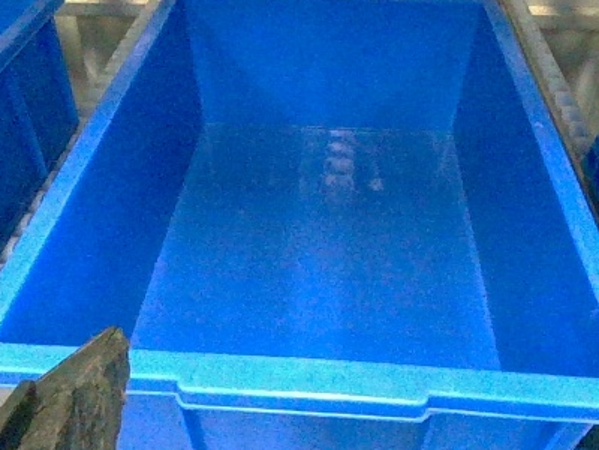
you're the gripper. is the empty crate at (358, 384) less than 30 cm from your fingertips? Yes.
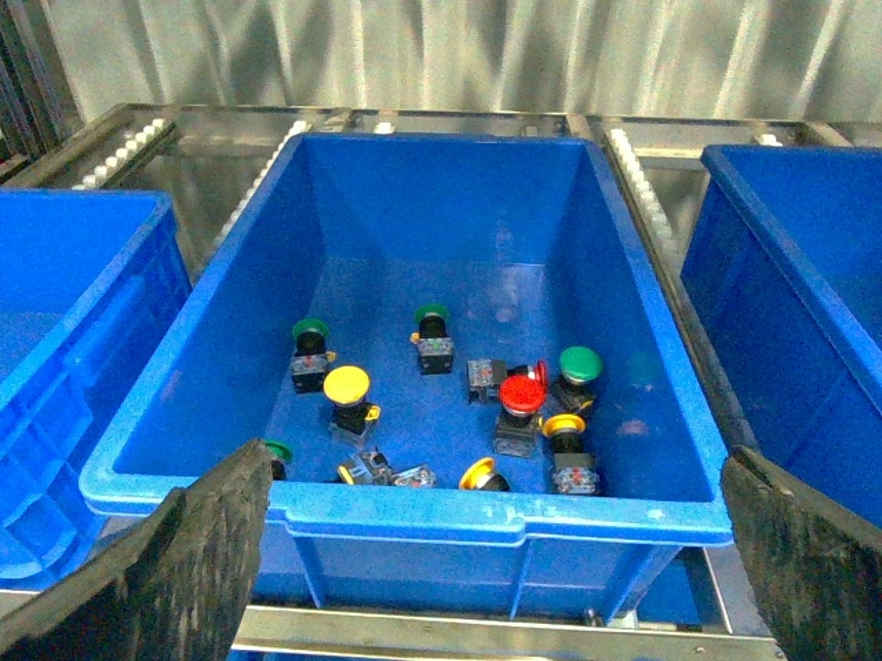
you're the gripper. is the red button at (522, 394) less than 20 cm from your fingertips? No.
